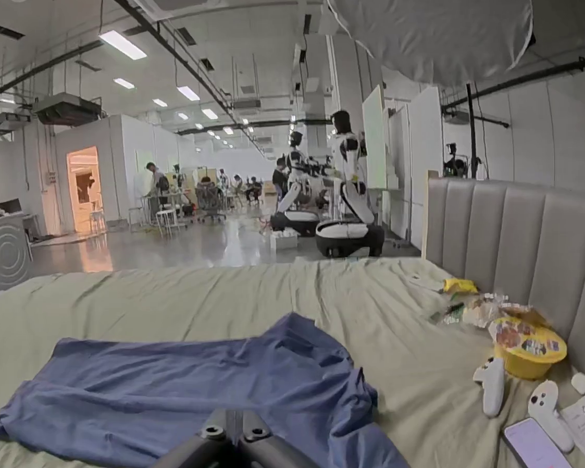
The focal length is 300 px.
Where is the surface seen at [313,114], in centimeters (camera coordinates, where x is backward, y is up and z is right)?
(-738.8, 308.4, 63.3)

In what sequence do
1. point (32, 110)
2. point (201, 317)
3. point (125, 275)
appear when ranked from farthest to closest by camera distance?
point (32, 110), point (125, 275), point (201, 317)

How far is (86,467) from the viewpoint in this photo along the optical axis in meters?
0.23

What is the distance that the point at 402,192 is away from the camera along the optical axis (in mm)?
3813

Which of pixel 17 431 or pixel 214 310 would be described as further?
pixel 214 310

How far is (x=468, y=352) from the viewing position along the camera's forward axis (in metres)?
0.53

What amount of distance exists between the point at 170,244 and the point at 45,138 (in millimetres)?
5343

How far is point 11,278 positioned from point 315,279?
2.85 m

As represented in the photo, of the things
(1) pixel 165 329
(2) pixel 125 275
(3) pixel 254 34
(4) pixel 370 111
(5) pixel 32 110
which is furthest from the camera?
(3) pixel 254 34

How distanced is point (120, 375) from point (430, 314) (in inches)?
28.74

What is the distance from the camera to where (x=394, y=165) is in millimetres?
4030

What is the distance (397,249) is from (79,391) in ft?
11.20

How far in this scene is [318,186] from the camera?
4.50 metres

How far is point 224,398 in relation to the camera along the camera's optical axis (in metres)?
0.41

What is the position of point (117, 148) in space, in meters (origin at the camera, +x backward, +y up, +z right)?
(-6.352, 2.320, -4.193)

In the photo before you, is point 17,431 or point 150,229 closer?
point 17,431

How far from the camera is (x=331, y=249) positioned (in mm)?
3036

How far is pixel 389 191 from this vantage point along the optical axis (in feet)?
13.94

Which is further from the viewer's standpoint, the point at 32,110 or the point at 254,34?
the point at 254,34

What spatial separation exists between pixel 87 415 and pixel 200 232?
5164 millimetres

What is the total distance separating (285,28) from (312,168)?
5.54 meters

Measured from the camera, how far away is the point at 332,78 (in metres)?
5.92

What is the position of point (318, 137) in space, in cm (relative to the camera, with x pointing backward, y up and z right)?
(-730.3, 243.5, 69.4)
